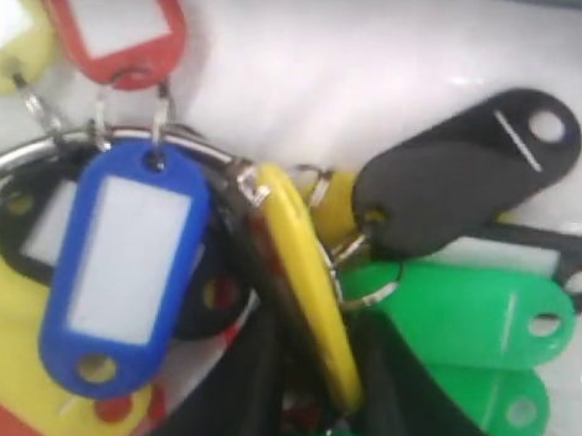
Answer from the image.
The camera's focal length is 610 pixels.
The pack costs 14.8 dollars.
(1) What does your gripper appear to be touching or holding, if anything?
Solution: a yellow key tag, seen edge-on
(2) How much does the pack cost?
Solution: 14.8 dollars
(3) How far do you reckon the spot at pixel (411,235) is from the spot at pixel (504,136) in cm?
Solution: 2.6
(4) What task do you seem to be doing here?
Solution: picking up or sorting tags
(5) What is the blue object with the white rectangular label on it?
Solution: a key tag
